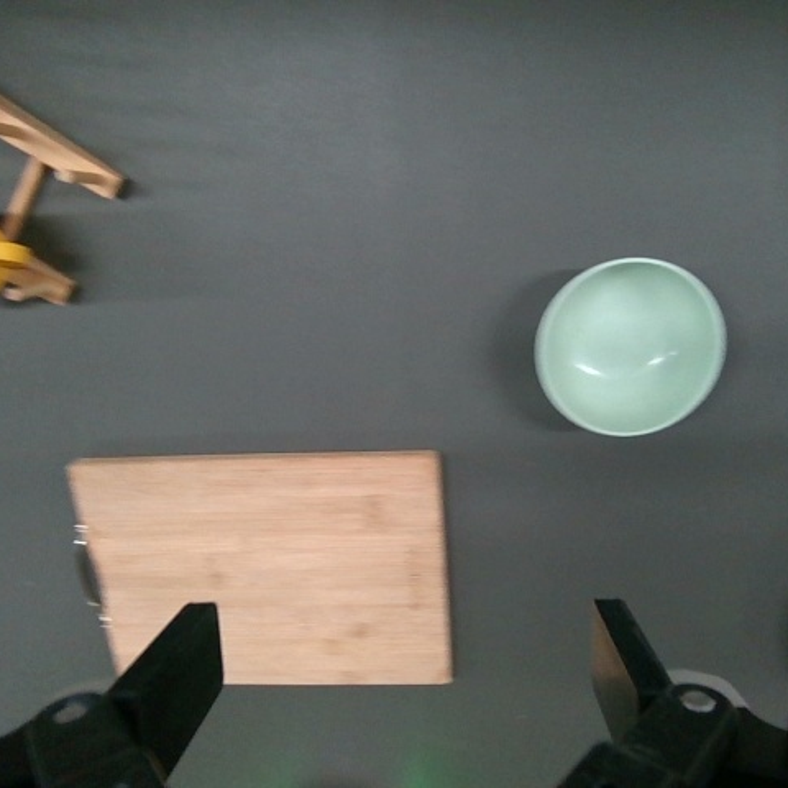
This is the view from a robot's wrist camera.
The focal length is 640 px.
Query: Align with the cutting board at x=317, y=554: left or right?
a. right
b. left
Result: b.
Query: Estimate how much forward motion is left before the fingertips draw even with the green bowl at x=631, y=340.
a. 36 cm
b. 21 cm
c. 7 cm
d. 13 cm
Result: a.
Query: Relative to where the hand is now, is the green bowl left or right?
a. right
b. left
Result: a.
